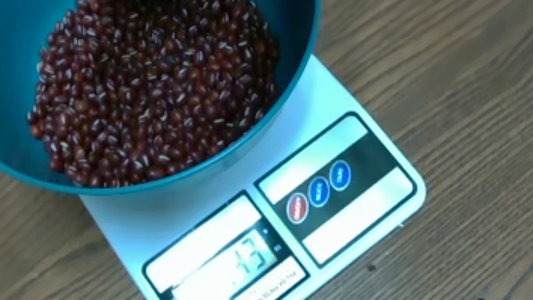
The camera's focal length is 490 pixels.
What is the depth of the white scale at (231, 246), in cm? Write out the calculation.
True size: about 15.2 cm
Edges: (139, 289), (378, 126)
Size in pixels = sqrt((378 - 139)^2 + (289 - 126)^2) = 289 px
Distance = focal length * true size / size in pixels = 490 * 15.2 / 289 = 25.8 cm
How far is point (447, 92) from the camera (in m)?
0.287
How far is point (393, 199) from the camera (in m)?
0.255
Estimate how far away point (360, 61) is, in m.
0.299
